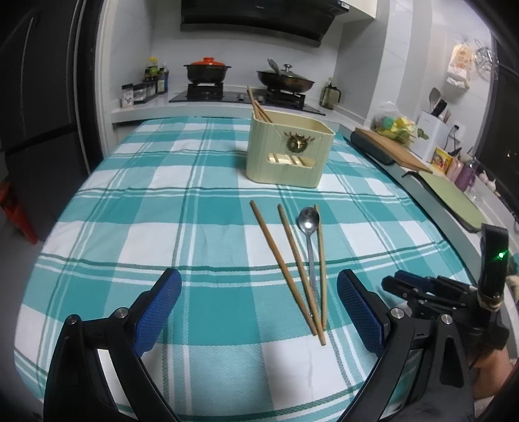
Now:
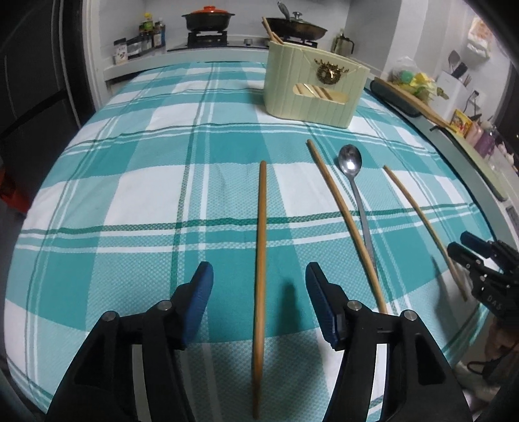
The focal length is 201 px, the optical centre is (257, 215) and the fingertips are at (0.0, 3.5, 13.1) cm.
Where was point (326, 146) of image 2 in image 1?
[291, 208]
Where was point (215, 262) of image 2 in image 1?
[195, 295]
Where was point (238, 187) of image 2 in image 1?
[215, 244]
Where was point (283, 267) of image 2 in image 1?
[241, 301]
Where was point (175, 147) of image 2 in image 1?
[172, 207]
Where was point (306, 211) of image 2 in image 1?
[264, 263]
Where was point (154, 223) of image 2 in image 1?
[156, 266]
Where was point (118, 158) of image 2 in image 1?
[127, 210]
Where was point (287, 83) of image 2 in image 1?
[262, 153]
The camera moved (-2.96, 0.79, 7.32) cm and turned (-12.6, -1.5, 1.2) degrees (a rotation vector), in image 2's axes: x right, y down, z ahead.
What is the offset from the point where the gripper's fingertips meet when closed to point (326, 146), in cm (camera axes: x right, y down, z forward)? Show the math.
Match in image 1: (291, 208)
Lens distortion: too large to triangulate
Estimated depth ≈ 26.0 cm
Right of the camera ≈ 9.6 cm
Down from the camera ≈ -9.6 cm
Offset = (right, down, depth) - fingertips = (9.6, -9.6, 26.0) - (0.0, 3.5, 13.1) = (9.6, -13.1, 12.9) cm
Would the fingertips close on that exact spot? no
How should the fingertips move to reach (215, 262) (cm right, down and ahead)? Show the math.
Match in image 1: (195, 295)
Lens distortion: too large to triangulate
Estimated depth ≈ 14.4 cm
Right of the camera ≈ -3.2 cm
Down from the camera ≈ 3.5 cm
Offset = (right, down, depth) - fingertips = (-3.2, 3.5, 14.4) - (0.0, 3.5, 13.1) = (-3.2, 0.0, 1.3) cm
Would the fingertips close on that exact spot? maybe
